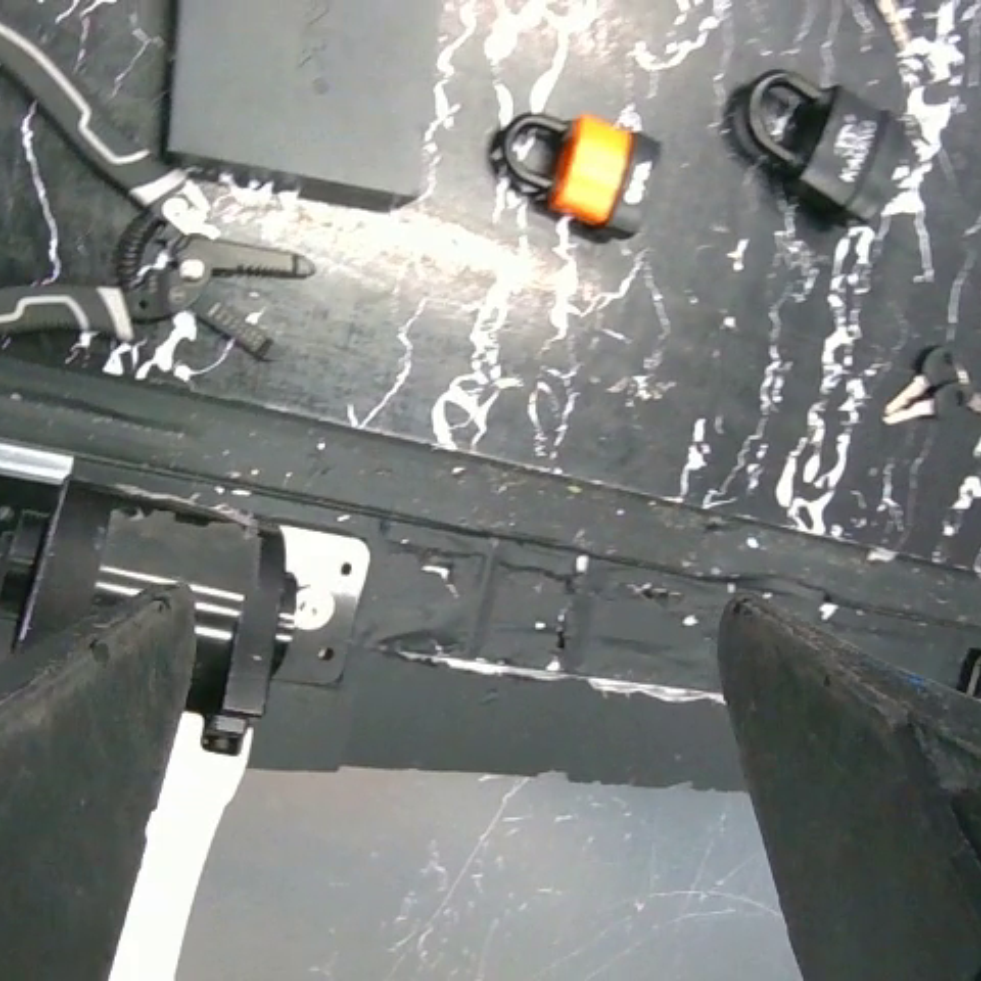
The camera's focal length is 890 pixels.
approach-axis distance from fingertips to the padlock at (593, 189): 27.9cm
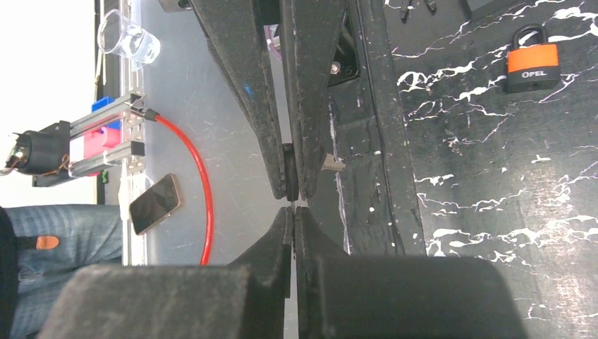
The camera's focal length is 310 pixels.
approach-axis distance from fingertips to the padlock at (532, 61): 21.0cm
